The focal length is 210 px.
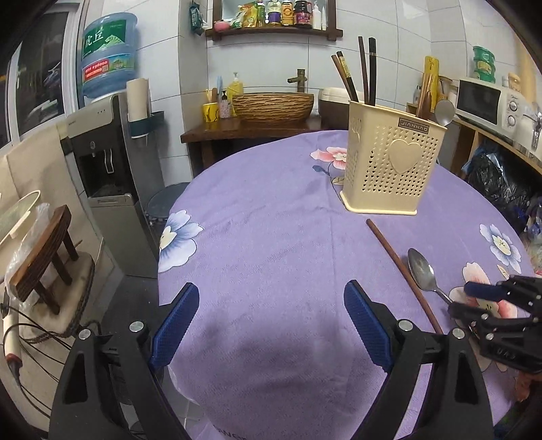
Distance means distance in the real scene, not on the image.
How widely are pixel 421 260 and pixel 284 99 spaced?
2.498 feet

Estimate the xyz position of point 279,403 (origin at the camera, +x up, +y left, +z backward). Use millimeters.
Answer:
(-125, -6, -108)

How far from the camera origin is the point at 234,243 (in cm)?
23.5

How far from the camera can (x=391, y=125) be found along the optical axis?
198 mm

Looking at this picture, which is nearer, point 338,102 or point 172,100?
point 338,102

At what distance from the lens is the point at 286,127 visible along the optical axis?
2.522ft

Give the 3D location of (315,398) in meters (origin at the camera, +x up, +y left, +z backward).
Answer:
(-0.123, -0.031, -0.109)

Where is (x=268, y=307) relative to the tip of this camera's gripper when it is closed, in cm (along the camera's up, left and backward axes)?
(-3.6, 0.3, -4.3)

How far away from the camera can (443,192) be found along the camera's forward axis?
349 mm

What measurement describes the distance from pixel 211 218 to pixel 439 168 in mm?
660

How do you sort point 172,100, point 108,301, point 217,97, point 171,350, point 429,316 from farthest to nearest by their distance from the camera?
point 217,97 > point 108,301 > point 172,100 > point 429,316 > point 171,350

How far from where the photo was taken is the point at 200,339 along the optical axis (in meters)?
0.146

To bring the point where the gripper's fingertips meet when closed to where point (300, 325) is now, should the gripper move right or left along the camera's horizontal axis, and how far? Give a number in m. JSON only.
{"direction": "right", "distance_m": 0.025}

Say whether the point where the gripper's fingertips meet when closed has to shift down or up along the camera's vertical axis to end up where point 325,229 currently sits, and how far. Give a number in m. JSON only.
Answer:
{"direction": "up", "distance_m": 0.032}

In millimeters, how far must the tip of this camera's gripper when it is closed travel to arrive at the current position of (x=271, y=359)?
67

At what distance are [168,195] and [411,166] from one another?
2.969 feet

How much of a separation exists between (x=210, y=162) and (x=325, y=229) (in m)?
0.755

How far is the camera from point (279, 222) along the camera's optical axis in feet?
0.871

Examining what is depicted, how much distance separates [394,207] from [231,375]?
303 mm

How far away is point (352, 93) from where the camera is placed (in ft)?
0.715

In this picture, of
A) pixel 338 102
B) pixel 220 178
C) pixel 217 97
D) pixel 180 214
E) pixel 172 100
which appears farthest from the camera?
pixel 217 97

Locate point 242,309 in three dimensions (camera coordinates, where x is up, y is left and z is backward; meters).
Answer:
(-0.072, 0.026, -0.171)

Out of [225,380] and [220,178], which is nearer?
[225,380]

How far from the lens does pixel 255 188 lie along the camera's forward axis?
33.6 cm

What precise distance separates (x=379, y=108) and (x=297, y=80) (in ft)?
3.157

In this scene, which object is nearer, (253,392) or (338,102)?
(253,392)

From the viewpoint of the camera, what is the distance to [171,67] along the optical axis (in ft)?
2.015
